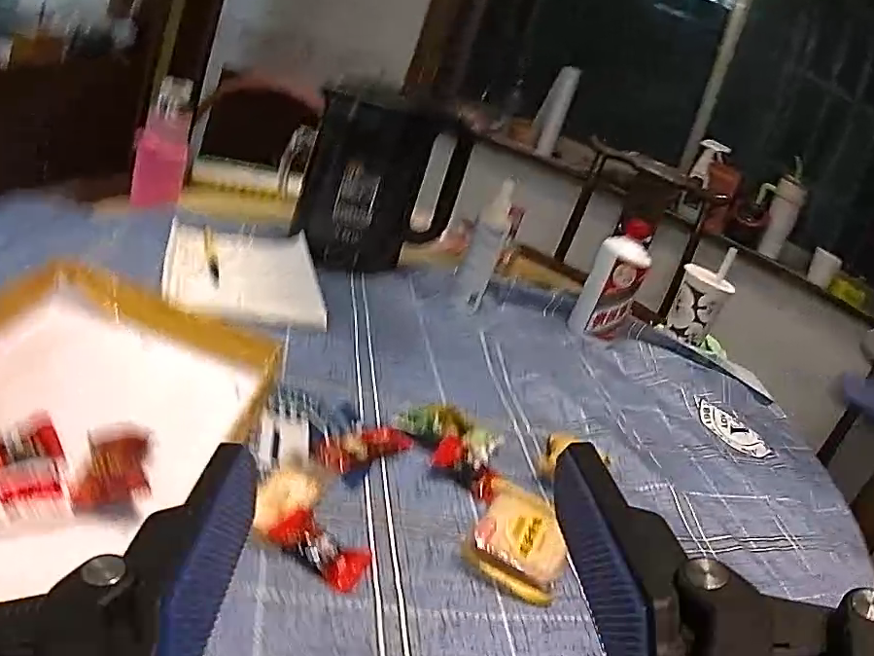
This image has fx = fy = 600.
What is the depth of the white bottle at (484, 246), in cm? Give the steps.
True size ≈ 17.2 cm
Edges: (462, 305), (510, 179)
Apparent size = sqrt((510 - 462)^2 + (305 - 179)^2) = 135 px
Depth = focal length * true size / apparent size = 600 * 17.2 / 135 = 76.4 cm
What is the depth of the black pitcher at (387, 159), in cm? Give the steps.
True size ≈ 22.6 cm
Edges: (361, 270), (403, 95)
Apparent size = sqrt((403 - 361)^2 + (270 - 95)^2) = 180 px
Depth = focal length * true size / apparent size = 600 * 22.6 / 180 = 75.3 cm
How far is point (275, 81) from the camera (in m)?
1.872
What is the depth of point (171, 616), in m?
0.070
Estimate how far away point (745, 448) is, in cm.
67.1
